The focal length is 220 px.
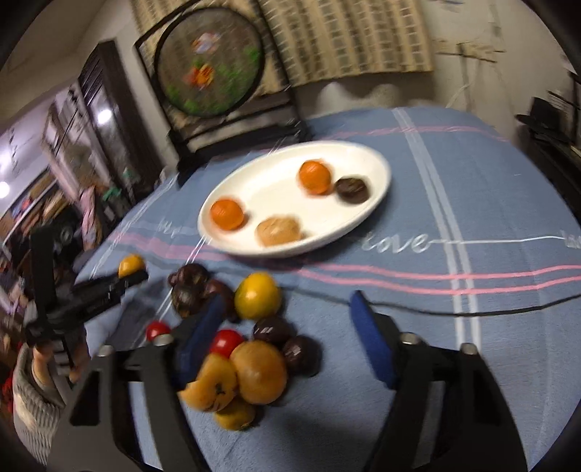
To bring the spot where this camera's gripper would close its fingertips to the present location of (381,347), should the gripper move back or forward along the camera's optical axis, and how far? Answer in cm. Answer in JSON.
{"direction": "back", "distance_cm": 5.6}

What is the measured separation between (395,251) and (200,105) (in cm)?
51.9

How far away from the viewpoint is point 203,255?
27.7 cm

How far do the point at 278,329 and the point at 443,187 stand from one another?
23.9 centimetres

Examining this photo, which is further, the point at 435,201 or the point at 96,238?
the point at 96,238

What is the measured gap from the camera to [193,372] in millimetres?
67

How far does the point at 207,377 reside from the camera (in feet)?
0.345

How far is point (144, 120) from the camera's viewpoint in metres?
1.250

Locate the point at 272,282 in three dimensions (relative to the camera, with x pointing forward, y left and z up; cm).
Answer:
(17.9, 1.3, -3.7)

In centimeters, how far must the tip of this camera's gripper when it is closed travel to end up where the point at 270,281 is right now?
5.3

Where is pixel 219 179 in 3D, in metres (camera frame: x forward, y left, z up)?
(0.448, 0.146, 0.122)

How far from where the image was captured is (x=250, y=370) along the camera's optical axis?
11.5cm

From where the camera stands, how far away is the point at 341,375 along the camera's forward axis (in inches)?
5.02

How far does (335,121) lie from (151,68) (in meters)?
0.510

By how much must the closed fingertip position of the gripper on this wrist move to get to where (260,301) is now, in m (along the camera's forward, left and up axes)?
(0.037, 0.023, -0.013)

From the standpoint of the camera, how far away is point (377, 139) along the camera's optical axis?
1.162 feet

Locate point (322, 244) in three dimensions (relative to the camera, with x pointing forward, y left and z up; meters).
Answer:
(0.202, -0.031, -0.006)

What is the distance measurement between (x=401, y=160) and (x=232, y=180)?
0.270 metres

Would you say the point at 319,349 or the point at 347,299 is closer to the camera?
the point at 319,349

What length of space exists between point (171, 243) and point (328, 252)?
0.251 metres

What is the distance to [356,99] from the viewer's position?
0.870 metres

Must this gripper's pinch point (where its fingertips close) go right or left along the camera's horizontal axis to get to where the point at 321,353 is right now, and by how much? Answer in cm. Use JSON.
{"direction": "right", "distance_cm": 2.3}

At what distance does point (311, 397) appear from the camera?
0.121 metres

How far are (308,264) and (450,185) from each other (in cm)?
19.8

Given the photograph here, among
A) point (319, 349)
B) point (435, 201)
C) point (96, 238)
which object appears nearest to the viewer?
point (319, 349)

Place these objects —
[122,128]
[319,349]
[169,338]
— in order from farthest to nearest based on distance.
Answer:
[122,128]
[319,349]
[169,338]

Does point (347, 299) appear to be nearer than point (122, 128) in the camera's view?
Yes
